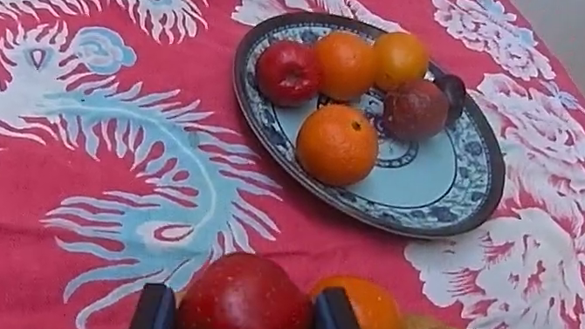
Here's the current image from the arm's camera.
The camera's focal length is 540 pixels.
- Give a pixel on a small red apple, and its distance along the optical axis in centimetres. (Use not visible if it's out of view.)
- (289, 71), 23 centimeters
